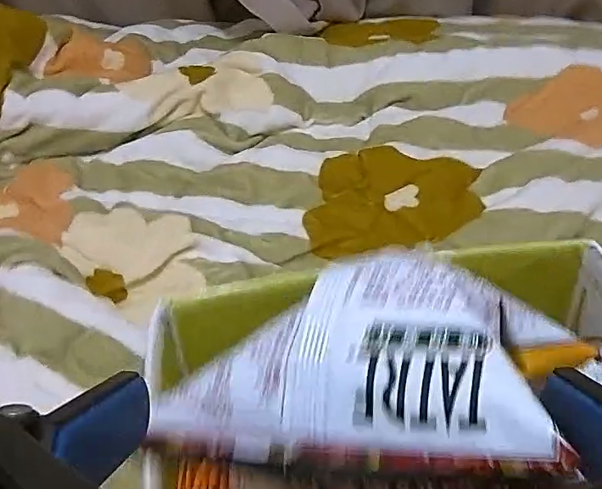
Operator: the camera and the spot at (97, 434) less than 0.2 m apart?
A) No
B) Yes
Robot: B
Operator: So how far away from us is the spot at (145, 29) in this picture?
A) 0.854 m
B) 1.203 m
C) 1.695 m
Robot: B
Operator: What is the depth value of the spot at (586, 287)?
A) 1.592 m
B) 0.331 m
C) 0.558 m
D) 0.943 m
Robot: B
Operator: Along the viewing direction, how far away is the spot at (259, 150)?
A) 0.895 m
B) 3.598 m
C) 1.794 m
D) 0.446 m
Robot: A
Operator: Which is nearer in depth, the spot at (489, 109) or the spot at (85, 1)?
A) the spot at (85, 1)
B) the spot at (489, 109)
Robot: B
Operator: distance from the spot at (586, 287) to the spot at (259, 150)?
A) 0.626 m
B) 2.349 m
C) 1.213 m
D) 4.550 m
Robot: A
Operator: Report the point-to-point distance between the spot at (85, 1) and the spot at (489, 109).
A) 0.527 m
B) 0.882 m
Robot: B
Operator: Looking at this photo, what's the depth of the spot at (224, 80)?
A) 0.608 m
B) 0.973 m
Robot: B
